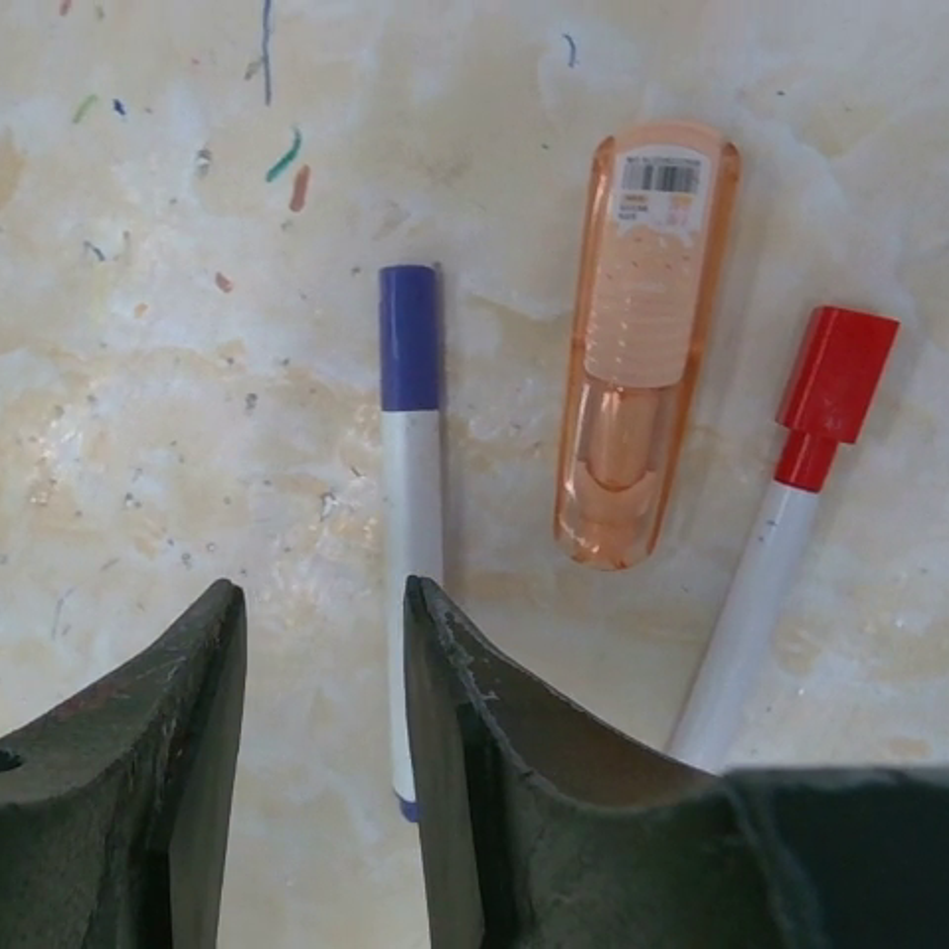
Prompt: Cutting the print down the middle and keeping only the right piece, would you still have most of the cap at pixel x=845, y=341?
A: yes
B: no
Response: A: yes

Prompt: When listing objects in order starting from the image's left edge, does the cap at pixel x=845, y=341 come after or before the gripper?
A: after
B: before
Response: A: after

